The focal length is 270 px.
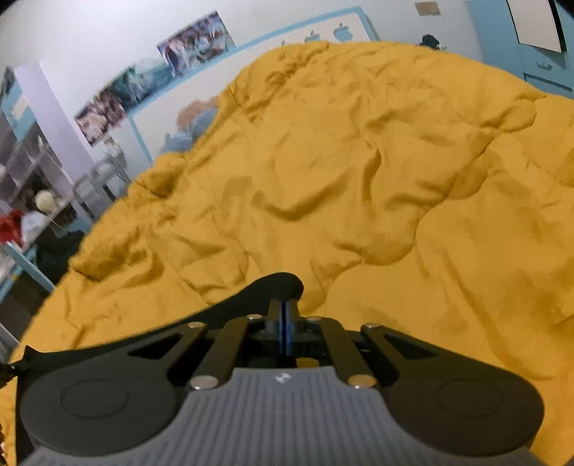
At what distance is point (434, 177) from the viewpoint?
0.232 m

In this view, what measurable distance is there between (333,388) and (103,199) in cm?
198.7

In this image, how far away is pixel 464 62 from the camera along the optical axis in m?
0.251

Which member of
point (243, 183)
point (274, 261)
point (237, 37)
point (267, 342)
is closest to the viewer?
point (267, 342)

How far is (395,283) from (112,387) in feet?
0.722

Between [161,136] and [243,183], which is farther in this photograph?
[161,136]

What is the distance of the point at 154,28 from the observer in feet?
3.700

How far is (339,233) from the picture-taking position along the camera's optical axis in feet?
0.946

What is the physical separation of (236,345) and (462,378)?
6.4 cm

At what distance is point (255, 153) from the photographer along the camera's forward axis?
406mm

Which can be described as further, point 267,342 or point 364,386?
point 267,342

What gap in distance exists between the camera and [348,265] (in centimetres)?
26.8

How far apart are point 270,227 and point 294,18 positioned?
146.8 cm

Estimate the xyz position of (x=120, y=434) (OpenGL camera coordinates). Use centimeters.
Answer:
(-3.1, -3.6, -3.4)

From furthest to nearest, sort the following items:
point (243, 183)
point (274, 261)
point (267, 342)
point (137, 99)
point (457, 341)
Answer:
point (137, 99) → point (243, 183) → point (274, 261) → point (457, 341) → point (267, 342)

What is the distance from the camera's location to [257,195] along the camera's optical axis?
353 mm

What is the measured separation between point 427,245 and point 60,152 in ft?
7.183

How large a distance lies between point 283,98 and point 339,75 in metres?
0.137

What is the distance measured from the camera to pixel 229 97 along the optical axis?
84.4 cm

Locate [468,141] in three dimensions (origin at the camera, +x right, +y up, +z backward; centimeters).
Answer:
(18.4, 10.0, -20.9)

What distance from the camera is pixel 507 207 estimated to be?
0.165 metres

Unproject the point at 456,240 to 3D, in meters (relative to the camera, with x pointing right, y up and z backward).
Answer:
(0.148, 0.000, -0.198)

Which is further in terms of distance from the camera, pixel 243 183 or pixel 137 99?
pixel 137 99
